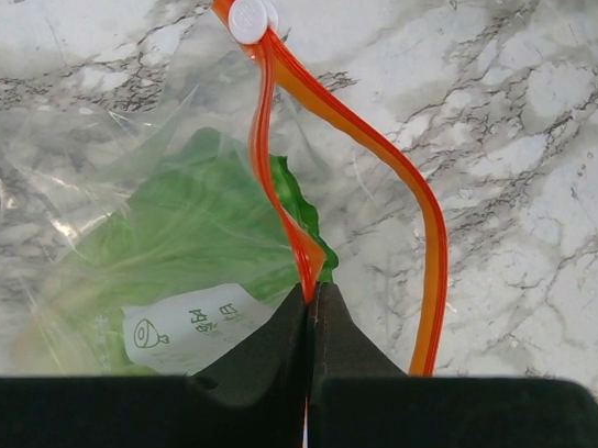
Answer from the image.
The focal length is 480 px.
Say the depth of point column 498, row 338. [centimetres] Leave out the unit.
35.3

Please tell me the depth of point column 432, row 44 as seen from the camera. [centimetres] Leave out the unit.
35.4

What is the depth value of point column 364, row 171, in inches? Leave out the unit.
13.4

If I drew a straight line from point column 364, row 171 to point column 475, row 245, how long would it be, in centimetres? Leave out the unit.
10.3

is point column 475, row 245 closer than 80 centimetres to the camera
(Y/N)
Y

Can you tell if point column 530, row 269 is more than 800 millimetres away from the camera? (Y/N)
N

